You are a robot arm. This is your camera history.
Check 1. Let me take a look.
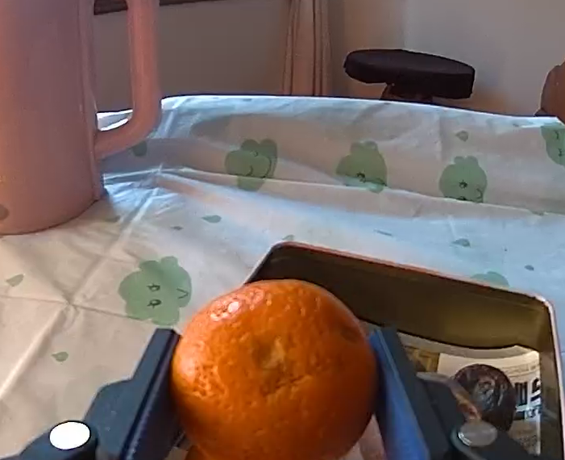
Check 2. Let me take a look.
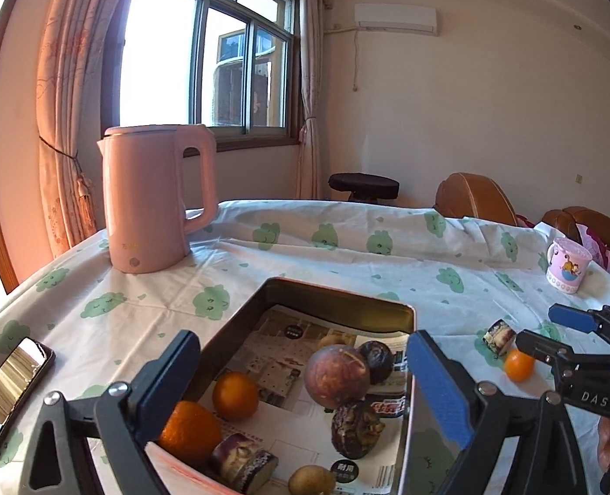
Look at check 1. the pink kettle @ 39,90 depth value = 31.5 cm
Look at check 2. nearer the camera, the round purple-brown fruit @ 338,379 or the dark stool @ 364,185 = the round purple-brown fruit
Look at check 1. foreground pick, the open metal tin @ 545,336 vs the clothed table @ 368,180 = the open metal tin
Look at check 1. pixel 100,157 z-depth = 38.5 cm
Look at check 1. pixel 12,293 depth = 27.5 cm
